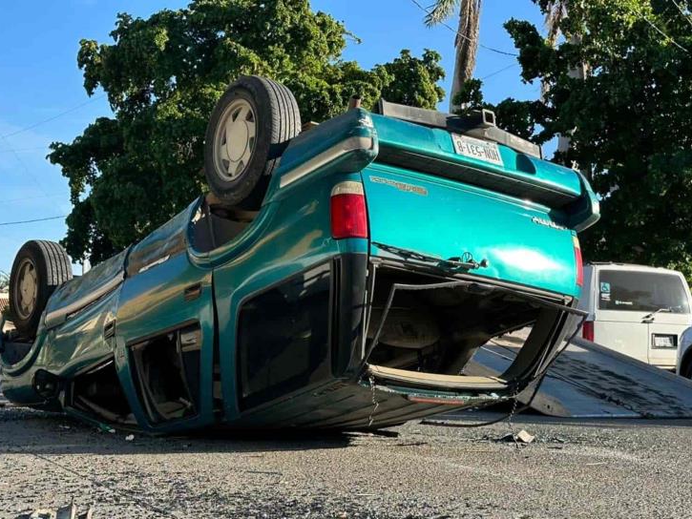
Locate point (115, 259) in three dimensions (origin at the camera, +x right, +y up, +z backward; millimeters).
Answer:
(-1789, 4, -7054)

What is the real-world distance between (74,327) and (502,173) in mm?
3759

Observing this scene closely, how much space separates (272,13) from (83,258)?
9003 mm

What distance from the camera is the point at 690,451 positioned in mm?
6098

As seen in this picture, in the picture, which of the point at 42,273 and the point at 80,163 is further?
the point at 80,163

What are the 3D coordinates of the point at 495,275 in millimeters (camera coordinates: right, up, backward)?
(840, -88, -5011)

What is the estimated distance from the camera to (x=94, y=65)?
85.0 feet

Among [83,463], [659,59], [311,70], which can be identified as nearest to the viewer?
[83,463]

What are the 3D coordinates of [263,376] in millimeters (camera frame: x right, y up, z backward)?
(-474, -676, -5210)

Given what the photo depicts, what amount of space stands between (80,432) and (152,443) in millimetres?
1229

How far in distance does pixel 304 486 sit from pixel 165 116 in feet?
64.2

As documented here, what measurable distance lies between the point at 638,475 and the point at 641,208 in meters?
11.7

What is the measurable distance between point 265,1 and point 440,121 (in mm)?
21107

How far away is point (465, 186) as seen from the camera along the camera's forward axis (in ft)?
16.8

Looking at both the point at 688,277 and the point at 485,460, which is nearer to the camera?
the point at 485,460

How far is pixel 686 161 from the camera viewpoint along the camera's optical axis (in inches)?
585

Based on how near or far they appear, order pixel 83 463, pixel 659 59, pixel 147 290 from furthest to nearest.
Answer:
pixel 659 59
pixel 147 290
pixel 83 463

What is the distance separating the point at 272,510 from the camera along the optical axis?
375cm

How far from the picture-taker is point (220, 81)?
24.2m

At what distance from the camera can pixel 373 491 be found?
13.8ft

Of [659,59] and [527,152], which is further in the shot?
[659,59]

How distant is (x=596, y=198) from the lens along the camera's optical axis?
18.3 ft

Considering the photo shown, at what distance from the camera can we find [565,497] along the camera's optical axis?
163 inches
